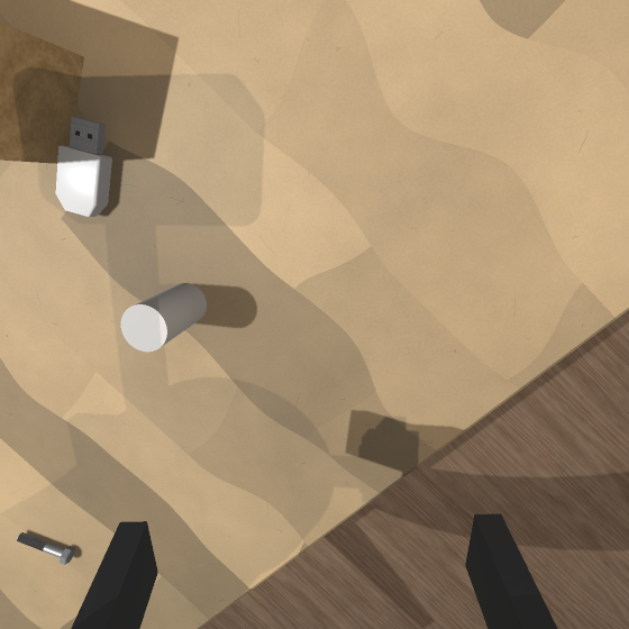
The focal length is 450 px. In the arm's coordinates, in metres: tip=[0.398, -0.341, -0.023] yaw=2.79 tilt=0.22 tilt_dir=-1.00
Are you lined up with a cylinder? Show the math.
Cylinder: at (163, 317)
Spot straight below the gripper: (339, 415)
Gap right in the picture ~ -0.061 m
Gap up in the picture ~ 0.055 m
Picture right, in the arm's axes = (cos(yaw), sin(yaw)) = (cos(2.79), sin(2.79)) = (-0.939, 0.344)
Picture up, in the arm's axes = (-sin(yaw), cos(yaw)) = (-0.344, -0.939)
Move = gap right * picture right + gap up * picture up = -0.061 * (-0.939, 0.344) + 0.055 * (-0.344, -0.939) = (0.038, -0.073) m
Goal = tip + move = (0.398, -0.341) + (0.038, -0.073) = (0.436, -0.414) m
Distance to move = sqrt(0.038**2 + (-0.073)**2) = 0.082 m
Lined up (within 0.02 m)? 0.082 >= 0.02, so no
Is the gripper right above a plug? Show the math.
Plug: at (83, 170)
Spot straight below the gripper: (339, 415)
Gap right in the picture ~ -0.104 m
Gap up in the picture ~ 0.107 m
Picture right, in the arm's axes = (cos(yaw), sin(yaw)) = (cos(2.79), sin(2.79)) = (-0.939, 0.344)
Picture up, in the arm's axes = (-sin(yaw), cos(yaw)) = (-0.344, -0.939)
Move = gap right * picture right + gap up * picture up = -0.104 * (-0.939, 0.344) + 0.107 * (-0.344, -0.939) = (0.061, -0.136) m
Goal = tip + move = (0.398, -0.341) + (0.061, -0.136) = (0.459, -0.477) m
Distance to move = sqrt(0.061**2 + (-0.136)**2) = 0.149 m
Lined up (within 0.02 m)? 0.149 >= 0.02, so no
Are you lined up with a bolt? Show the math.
Bolt: at (47, 547)
Spot straight below the gripper: (339, 415)
Gap right in the picture ~ -0.161 m
Gap up in the picture ~ -0.091 m
Picture right, in the arm's axes = (cos(yaw), sin(yaw)) = (cos(2.79), sin(2.79)) = (-0.939, 0.344)
Picture up, in the arm's axes = (-sin(yaw), cos(yaw)) = (-0.344, -0.939)
Move = gap right * picture right + gap up * picture up = -0.161 * (-0.939, 0.344) + (-0.091) * (-0.344, -0.939) = (0.182, 0.030) m
Goal = tip + move = (0.398, -0.341) + (0.182, 0.030) = (0.580, -0.311) m
Distance to move = sqrt(0.182**2 + 0.030**2) = 0.184 m
Lined up (within 0.02 m)? 0.184 >= 0.02, so no
